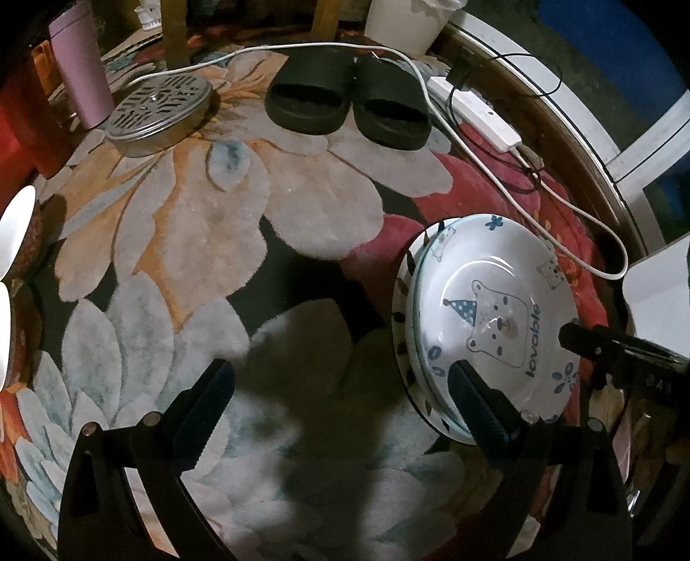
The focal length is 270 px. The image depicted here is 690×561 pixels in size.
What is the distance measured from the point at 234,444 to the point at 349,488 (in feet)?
0.297

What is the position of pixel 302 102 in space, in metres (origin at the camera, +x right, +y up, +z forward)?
(-0.048, 0.215, 0.251)

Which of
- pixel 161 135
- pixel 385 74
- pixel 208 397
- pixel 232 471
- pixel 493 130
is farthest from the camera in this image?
pixel 493 130

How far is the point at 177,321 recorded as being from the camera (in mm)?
169

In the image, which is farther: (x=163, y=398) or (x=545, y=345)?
(x=545, y=345)

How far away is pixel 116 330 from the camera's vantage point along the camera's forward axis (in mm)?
152

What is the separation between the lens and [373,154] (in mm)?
261

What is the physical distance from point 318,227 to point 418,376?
14.1 centimetres

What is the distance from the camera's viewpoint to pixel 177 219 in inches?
7.53

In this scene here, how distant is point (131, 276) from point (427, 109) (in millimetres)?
370

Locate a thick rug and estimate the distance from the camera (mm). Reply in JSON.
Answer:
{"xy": [215, 225], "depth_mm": 198}

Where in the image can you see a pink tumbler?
(79, 64)

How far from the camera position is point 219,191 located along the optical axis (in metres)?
0.208

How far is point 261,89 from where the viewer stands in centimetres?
26.6

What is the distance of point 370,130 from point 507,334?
0.814ft

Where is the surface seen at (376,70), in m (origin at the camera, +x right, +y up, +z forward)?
(0.041, 0.271, 0.247)

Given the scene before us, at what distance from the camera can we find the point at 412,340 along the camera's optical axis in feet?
0.501

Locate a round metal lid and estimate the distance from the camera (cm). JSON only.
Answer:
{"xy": [159, 112], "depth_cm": 18.0}

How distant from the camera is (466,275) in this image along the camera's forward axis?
0.661ft

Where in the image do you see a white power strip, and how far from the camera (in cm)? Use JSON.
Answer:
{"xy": [479, 116], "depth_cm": 31.7}

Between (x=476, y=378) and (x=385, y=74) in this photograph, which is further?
(x=385, y=74)

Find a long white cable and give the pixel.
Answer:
(562, 200)
